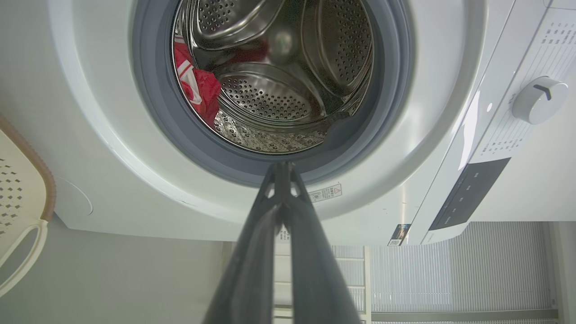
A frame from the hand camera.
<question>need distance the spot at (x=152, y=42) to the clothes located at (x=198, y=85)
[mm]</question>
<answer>Straight line: 160 millimetres.</answer>
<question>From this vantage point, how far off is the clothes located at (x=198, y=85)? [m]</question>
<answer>Around 0.420 metres.</answer>
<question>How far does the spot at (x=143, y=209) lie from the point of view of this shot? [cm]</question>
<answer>Its depth is about 39.7 centimetres.</answer>
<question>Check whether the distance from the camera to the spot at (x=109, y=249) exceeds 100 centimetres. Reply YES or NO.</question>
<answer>NO.</answer>
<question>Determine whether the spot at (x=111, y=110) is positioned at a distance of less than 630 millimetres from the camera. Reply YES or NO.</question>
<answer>YES.</answer>
